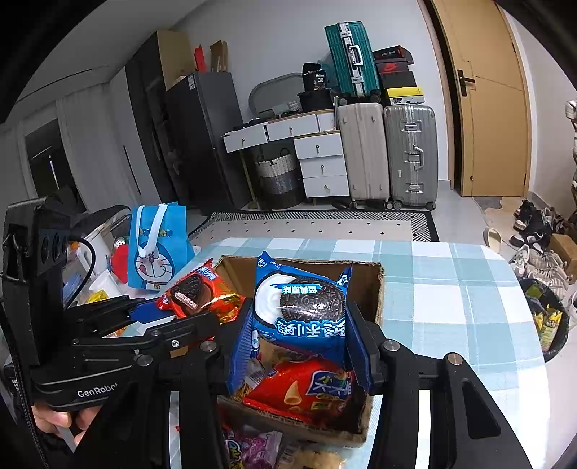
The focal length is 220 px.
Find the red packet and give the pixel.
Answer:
[198,292]

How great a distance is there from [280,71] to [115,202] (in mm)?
3404

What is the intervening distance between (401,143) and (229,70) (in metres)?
2.519

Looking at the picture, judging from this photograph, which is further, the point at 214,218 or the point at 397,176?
the point at 214,218

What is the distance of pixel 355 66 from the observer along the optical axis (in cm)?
141.2

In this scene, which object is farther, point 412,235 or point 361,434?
point 412,235

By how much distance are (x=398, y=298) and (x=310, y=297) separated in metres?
0.271

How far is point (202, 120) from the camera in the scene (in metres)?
2.032

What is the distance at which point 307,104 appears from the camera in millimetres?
1749

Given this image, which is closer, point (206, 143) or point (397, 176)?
point (397, 176)

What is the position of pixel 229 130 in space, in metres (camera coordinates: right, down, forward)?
(-0.858, -1.458, 2.344)

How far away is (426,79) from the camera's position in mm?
1695

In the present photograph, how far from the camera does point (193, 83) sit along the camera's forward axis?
178.8cm

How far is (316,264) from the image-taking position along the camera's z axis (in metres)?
0.252

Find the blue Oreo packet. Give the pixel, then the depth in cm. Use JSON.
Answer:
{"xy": [299, 303], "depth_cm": 10.7}

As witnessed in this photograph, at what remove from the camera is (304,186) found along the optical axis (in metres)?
2.149

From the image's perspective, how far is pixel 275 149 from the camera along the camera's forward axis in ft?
7.920

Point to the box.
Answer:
[379, 289]

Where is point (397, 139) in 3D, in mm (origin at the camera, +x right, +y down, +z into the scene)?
(837, -944, 1592)

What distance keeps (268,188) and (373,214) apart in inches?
44.24

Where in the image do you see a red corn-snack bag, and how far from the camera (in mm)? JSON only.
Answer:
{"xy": [307, 390], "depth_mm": 128}
